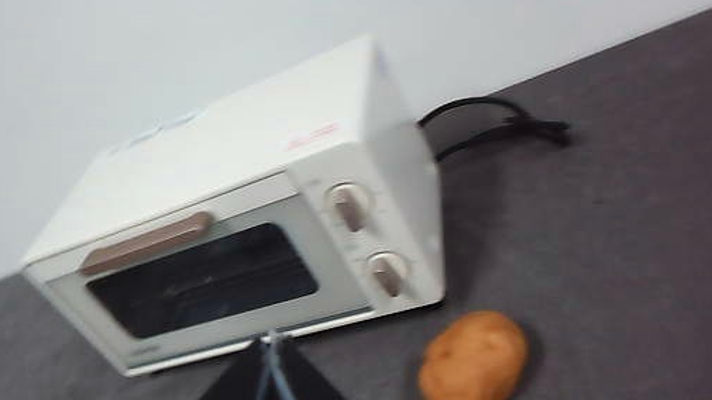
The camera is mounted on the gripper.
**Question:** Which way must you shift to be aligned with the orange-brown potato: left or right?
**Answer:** Right.

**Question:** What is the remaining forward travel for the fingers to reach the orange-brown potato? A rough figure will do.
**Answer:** The orange-brown potato: 28 centimeters.

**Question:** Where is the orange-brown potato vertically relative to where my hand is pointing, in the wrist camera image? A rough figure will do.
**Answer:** Moving 19 centimeters down aligns it.

